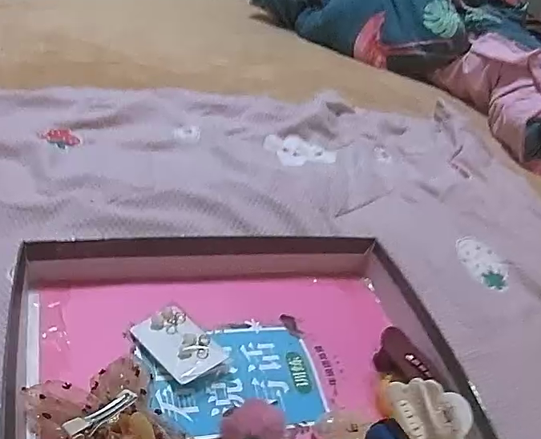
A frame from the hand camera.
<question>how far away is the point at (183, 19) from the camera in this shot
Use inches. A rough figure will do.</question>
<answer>About 48 inches from the camera.</answer>
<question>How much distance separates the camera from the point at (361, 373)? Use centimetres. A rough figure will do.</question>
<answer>About 35 centimetres.</answer>
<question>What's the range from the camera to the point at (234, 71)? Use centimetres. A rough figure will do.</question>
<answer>That's 89 centimetres.</answer>
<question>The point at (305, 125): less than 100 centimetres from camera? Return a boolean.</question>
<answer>True</answer>
